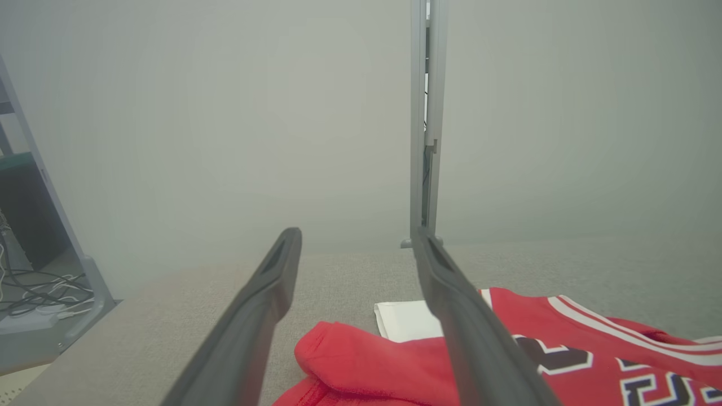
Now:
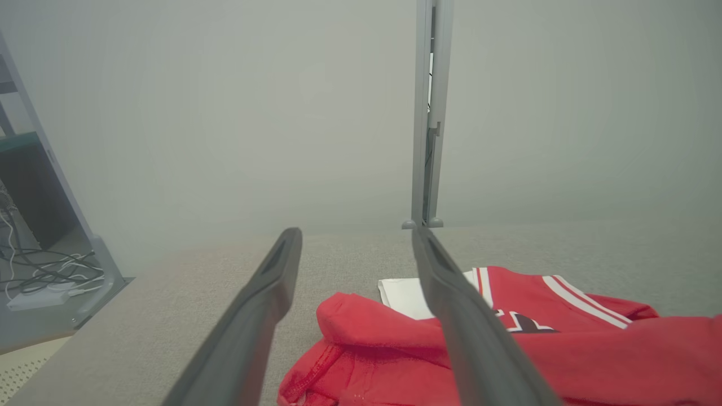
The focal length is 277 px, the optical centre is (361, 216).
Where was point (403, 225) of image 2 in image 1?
[401, 244]
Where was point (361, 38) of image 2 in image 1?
[357, 57]
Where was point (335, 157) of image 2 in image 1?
[332, 175]
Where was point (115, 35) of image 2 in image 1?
[113, 56]
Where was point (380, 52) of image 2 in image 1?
[375, 71]
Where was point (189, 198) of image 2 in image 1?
[183, 217]
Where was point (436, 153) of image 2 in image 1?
[433, 170]
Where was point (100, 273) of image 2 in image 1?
[91, 295]
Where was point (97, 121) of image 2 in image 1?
[92, 140]
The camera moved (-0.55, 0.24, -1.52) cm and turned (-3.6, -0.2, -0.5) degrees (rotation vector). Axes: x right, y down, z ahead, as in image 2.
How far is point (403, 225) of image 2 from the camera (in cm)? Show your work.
Same point in image 1: (401, 244)
Lens distortion: small
Corrected for the turn = (401, 244) rotated by (3.6, 0.2, 0.5) degrees = (402, 227)
Shift in y = 227 − 225 = 2 px, too small to triangulate
Estimated depth ≈ 78.8 cm
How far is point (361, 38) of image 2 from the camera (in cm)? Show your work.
Same point in image 1: (357, 57)
Lens distortion: small
Corrected for the turn = (357, 57) rotated by (3.6, 0.2, 0.5) degrees = (359, 33)
Shift in y = 33 − 38 = -5 px, too small to triangulate
Estimated depth ≈ 58.5 cm
